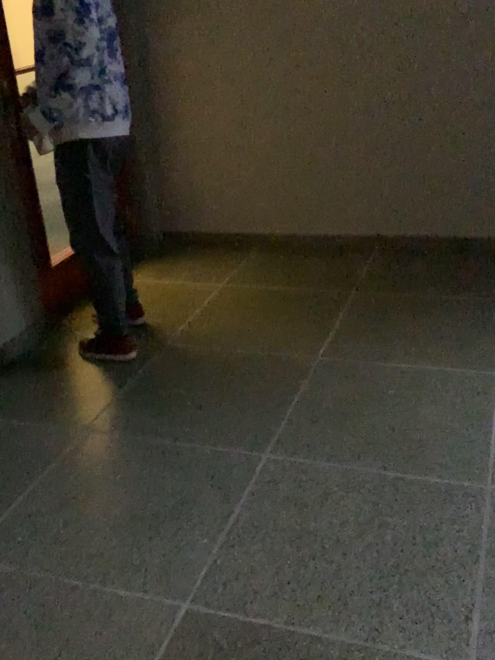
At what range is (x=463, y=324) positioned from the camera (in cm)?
332

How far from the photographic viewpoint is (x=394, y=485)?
2.31m

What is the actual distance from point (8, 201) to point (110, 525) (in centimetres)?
167

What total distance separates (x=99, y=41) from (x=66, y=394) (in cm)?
132

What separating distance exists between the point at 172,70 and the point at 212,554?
3.02m

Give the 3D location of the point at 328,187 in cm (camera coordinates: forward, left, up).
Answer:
(429, -44, 78)

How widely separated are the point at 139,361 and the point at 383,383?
0.99 m

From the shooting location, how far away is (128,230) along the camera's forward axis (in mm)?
4011

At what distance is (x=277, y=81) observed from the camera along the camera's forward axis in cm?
413

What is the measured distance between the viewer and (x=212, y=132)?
4.37 metres

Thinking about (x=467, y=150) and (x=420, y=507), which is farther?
(x=467, y=150)

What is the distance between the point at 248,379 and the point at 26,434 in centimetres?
85

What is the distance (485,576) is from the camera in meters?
1.94

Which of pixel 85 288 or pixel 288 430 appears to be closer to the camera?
pixel 288 430

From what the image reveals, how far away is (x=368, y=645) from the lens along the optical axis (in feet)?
5.75

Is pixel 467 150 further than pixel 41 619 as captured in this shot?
Yes

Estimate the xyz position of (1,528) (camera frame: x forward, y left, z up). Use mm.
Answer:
(2214, 714, -578)

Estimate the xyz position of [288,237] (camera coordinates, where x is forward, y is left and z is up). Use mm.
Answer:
(4467, -234, 525)

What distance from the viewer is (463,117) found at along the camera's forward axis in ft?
12.9

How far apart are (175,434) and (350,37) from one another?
2343 millimetres

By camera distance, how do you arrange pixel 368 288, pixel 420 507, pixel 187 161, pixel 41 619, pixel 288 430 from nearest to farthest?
pixel 41 619 → pixel 420 507 → pixel 288 430 → pixel 368 288 → pixel 187 161

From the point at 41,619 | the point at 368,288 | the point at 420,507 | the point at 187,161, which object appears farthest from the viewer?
the point at 187,161

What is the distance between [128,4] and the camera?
4128mm
